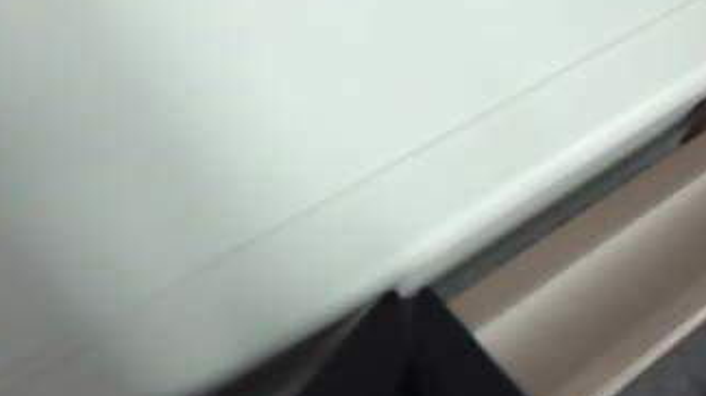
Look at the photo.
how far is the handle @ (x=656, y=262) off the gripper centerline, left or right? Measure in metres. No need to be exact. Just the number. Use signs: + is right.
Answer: 0.04
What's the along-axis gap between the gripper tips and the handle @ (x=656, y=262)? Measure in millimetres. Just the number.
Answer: 25
